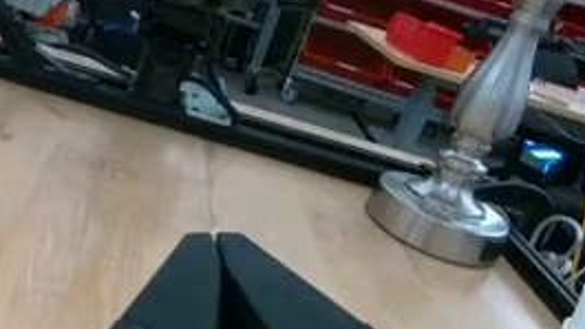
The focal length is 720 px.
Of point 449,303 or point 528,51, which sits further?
point 528,51

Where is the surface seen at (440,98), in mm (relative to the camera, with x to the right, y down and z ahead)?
(624, -295, 3347)

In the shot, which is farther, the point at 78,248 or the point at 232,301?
the point at 78,248

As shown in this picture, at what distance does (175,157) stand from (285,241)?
149mm

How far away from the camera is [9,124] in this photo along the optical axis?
0.598 metres

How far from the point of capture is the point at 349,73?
4.313 metres

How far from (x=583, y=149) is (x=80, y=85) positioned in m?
3.434

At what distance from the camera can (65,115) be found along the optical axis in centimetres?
66.3

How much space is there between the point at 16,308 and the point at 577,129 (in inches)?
143.52

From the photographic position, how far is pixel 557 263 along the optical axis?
76.6cm

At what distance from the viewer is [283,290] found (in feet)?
0.281

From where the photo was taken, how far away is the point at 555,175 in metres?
3.803

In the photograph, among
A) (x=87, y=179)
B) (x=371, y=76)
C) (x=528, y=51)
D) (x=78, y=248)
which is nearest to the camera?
(x=78, y=248)

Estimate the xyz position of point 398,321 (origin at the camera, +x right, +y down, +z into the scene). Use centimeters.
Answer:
(7.0, 10.9, 53.3)

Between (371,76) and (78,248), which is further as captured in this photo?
(371,76)

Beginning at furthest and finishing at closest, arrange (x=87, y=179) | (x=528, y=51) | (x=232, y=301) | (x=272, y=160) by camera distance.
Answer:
1. (x=272, y=160)
2. (x=528, y=51)
3. (x=87, y=179)
4. (x=232, y=301)

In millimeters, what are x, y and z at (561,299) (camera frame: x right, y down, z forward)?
(213, 109, 646)

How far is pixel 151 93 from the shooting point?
0.737m

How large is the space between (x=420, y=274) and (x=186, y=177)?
210 mm

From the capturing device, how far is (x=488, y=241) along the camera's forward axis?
676 mm

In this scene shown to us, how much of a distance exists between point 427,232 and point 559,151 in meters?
3.311

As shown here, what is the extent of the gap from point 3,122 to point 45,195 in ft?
0.446

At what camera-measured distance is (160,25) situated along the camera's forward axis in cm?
71.2
